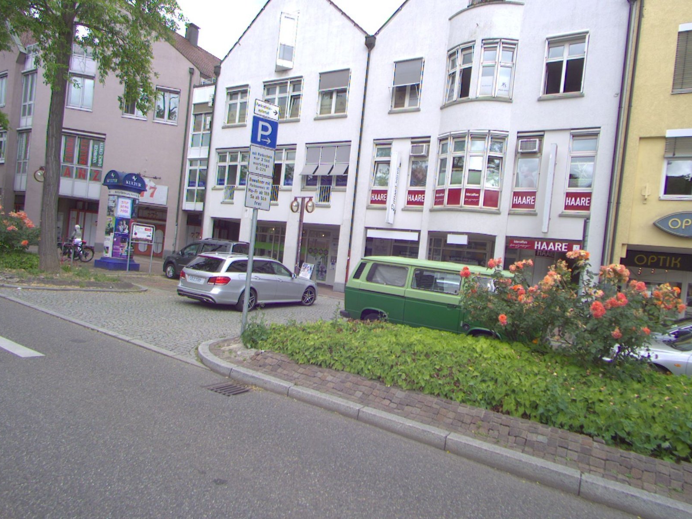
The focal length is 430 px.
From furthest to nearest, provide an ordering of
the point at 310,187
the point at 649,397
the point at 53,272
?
1. the point at 310,187
2. the point at 53,272
3. the point at 649,397

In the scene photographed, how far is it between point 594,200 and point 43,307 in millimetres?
16290

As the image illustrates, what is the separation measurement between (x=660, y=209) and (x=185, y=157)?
2562cm

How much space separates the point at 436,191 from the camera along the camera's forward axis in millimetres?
17987

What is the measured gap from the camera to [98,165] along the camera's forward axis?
27448mm

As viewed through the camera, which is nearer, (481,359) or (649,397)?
(649,397)

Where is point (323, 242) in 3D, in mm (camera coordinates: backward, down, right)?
(-29786, -1122, -1529)

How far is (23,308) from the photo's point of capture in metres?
8.36

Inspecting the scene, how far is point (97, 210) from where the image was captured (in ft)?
98.8

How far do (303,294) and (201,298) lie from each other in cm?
378

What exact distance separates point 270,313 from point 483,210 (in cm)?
934

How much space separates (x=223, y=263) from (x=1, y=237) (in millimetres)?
7283

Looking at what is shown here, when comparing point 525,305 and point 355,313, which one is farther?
point 355,313

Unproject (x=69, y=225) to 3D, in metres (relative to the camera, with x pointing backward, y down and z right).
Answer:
(-30.18, -2.26, -19.33)

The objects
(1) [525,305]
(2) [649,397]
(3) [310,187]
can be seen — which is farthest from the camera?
(3) [310,187]

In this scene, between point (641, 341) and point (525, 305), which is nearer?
point (641, 341)

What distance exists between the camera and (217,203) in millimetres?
24805

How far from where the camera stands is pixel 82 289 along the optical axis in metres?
11.2

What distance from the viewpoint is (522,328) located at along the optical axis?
5.98 m

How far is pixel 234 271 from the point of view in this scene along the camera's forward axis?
37.9 ft

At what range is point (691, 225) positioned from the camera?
13386 millimetres

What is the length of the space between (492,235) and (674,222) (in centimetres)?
577

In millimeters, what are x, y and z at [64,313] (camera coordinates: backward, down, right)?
(-8186, 1002, -5372)
